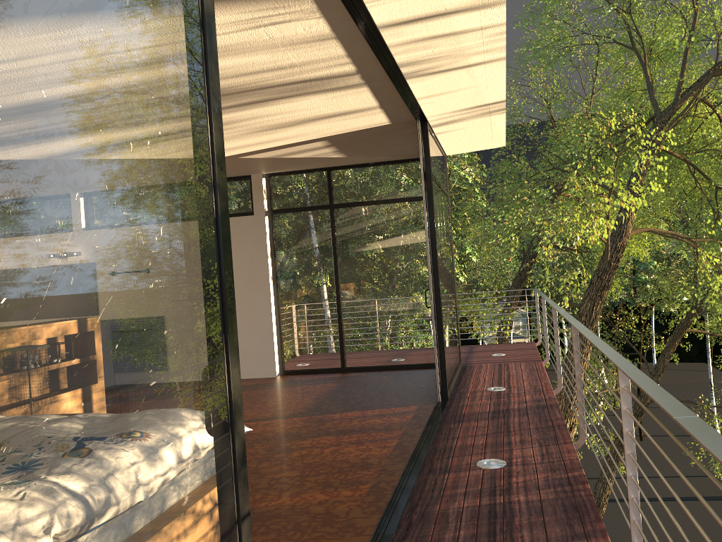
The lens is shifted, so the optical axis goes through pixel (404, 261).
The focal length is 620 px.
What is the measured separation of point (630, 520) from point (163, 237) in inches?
80.5

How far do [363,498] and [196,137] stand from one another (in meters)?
2.53

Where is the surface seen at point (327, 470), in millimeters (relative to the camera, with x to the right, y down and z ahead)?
(-471, 1269, 3793)

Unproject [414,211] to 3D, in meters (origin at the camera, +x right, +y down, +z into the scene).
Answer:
(0.11, -0.60, 7.39)

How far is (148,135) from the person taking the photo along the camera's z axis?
42.2 inches

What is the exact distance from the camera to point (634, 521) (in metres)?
2.34

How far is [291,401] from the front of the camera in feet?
19.6

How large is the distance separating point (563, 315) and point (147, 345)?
383 cm

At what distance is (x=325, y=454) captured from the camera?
13.5 ft

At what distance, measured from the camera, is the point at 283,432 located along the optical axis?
4794 millimetres

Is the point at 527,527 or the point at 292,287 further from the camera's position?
the point at 292,287

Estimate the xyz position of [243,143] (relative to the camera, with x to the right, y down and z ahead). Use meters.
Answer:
(-1.29, -0.94, 4.99)

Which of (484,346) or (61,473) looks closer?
(61,473)

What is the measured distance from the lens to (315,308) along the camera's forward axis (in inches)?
298

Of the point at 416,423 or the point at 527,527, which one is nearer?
the point at 527,527

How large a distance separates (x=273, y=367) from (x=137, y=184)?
6.76m

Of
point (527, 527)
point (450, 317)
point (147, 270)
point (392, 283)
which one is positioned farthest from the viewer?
point (392, 283)

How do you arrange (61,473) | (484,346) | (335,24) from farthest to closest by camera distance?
(484,346)
(335,24)
(61,473)

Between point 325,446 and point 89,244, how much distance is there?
12.0 feet

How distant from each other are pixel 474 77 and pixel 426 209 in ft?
4.05

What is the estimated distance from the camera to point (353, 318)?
24.6ft

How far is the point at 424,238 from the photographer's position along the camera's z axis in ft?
24.2

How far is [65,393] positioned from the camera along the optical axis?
828mm
